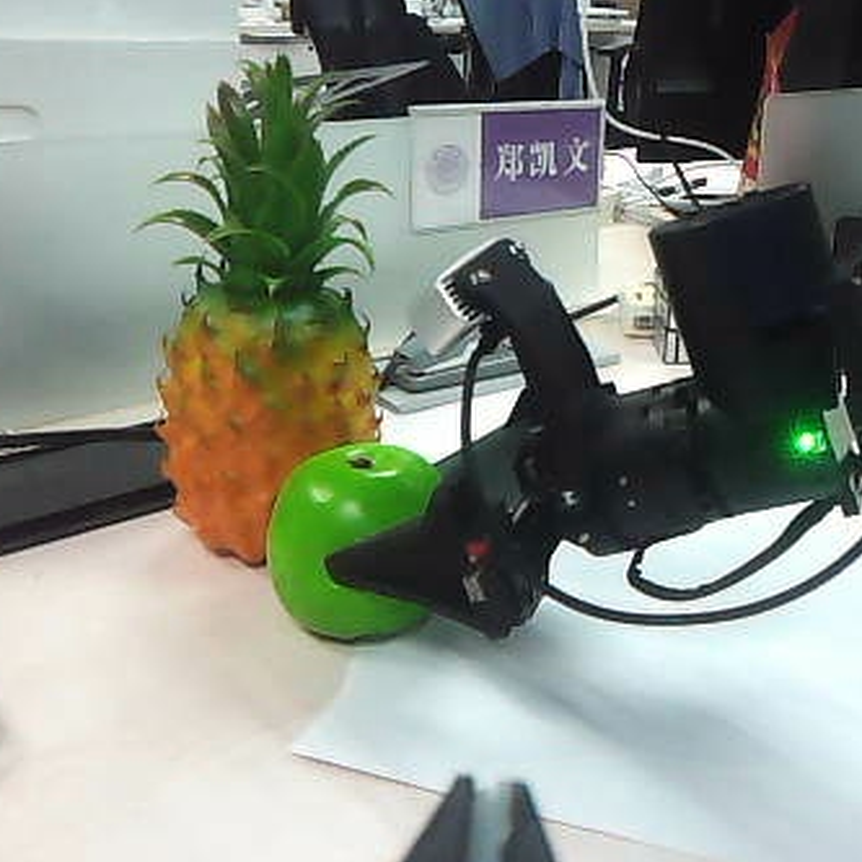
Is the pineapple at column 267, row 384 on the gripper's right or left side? left
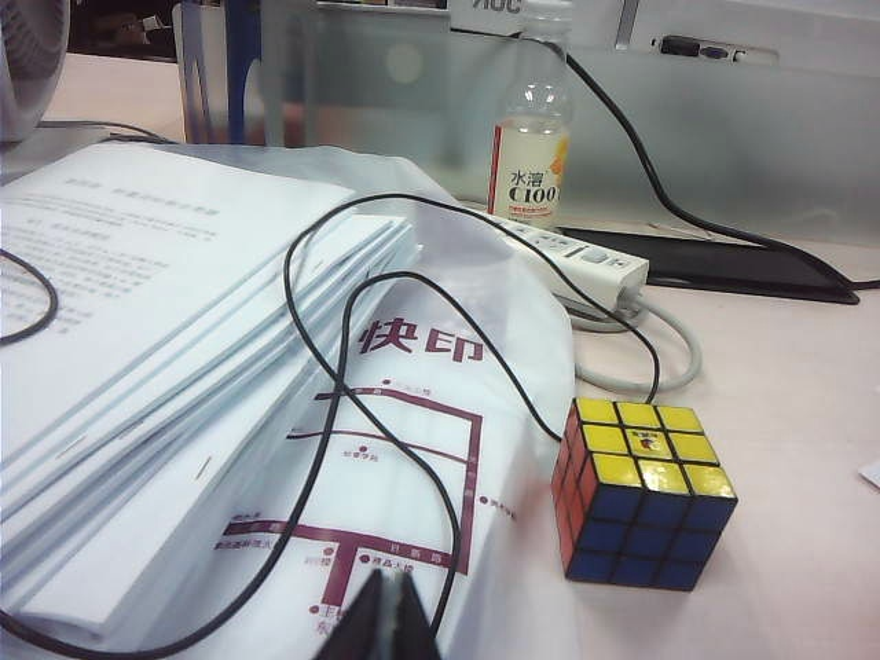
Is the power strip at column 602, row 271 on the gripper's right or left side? right
